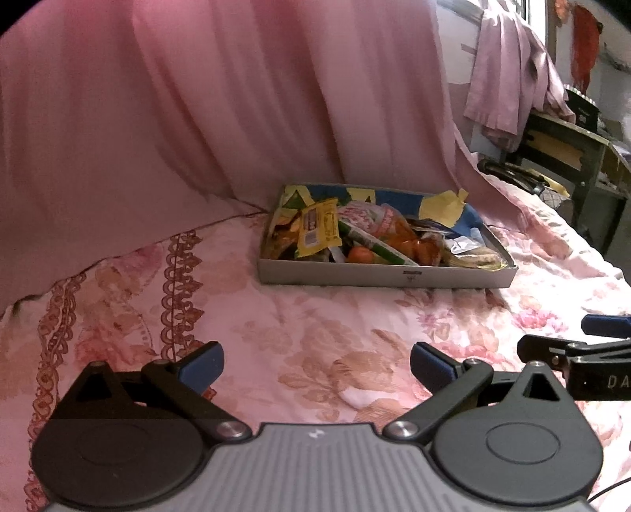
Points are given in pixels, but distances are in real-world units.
| point (384, 222)–point (404, 353) distance | 6.8 inches. |
| point (222, 490) depth (from camera) | 1.5 inches. |
| bed pixel | (315, 322) |
| pink curtain position in the image | (196, 117) |
